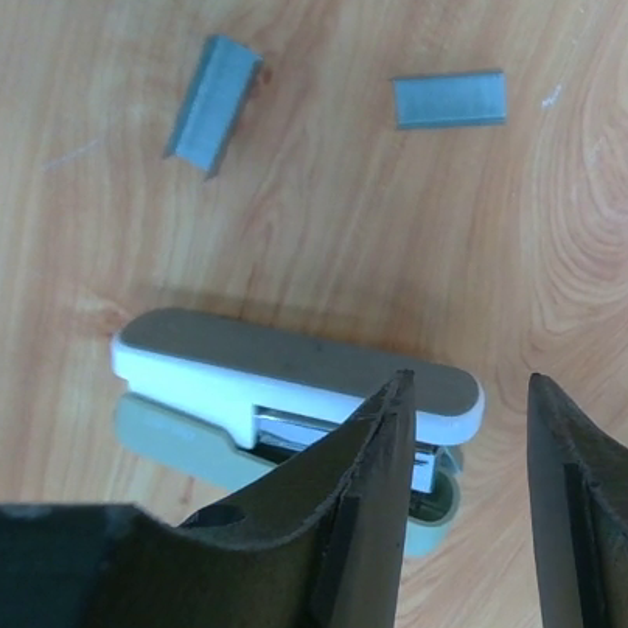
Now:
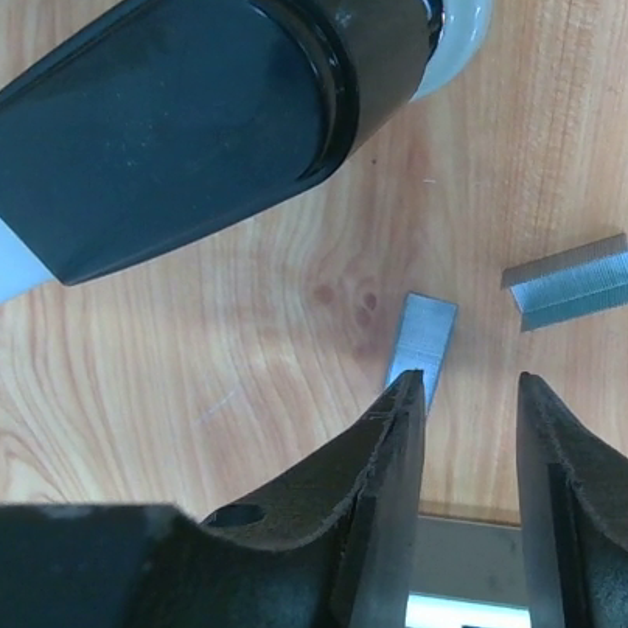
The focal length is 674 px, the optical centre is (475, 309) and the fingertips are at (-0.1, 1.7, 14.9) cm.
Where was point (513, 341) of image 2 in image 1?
[382, 149]
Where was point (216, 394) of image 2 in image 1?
[76, 139]
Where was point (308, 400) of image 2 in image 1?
[170, 170]
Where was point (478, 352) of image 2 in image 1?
[346, 160]
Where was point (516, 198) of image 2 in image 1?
[423, 9]
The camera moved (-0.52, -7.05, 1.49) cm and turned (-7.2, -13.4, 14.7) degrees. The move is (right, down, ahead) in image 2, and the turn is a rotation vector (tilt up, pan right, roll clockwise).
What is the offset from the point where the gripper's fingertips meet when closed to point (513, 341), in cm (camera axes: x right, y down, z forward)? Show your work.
Match in image 1: (382, 149)
Lens distortion: small
Corrected for the turn = (382, 149) rotated by (7.2, 13.4, -14.7) degrees = (489, 69)
Shift in y = 69 − 341 = -272 px
Pixels from centre = 69 − 309 = -240 px
Depth = (focal length × move down − pixels from centre × move ahead) ÷ shift = (674 × (-7.05) − (-240) × 1.49) ÷ (-272) = (-4751.7 − (-357.6)) ÷ (-272) = -4394.1 ÷ (-272) = 16.2 cm
Right of the camera = (x − centre x) × depth ÷ focal length = (513 − 475) × 16.2 ÷ 674 = 0.9 cm
Down from the camera = (y − centre y) × depth ÷ focal length = (341 − 309) × 16.2 ÷ 674 = 0.8 cm
From the fingertips = (right, down, depth) − fingertips = (0.9, 0.8, 16.2) − (-0.1, 1.7, 14.9) = (1.0, -0.9, 1.3) cm
Between the fingers? maybe
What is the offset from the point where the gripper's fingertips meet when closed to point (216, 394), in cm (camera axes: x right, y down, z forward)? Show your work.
Match in image 1: (76, 139)
Lens distortion: small
Corrected for the turn = (76, 139) rotated by (7.2, 13.4, -14.7) degrees = (220, 151)
Shift in y = 151 − 394 = -243 px
Pixels from centre = 151 − 309 = -158 px
Depth = (focal length × move down − pixels from centre × move ahead) ÷ shift = (674 × (-7.05) − (-158) × 1.49) ÷ (-243) = (-4751.7 − (-235.42)) ÷ (-243) = -4516.28 ÷ (-243) = 18.6 cm
Right of the camera = (x − centre x) × depth ÷ focal length = (216 − 475) × 18.6 ÷ 674 = -7.1 cm
Down from the camera = (y − centre y) × depth ÷ focal length = (394 − 309) × 18.6 ÷ 674 = 2.3 cm
From the fingertips = (right, down, depth) − fingertips = (-7.1, 2.3, 18.6) − (-0.1, 1.7, 14.9) = (-7.0, 0.6, 3.7) cm
Between the fingers? no
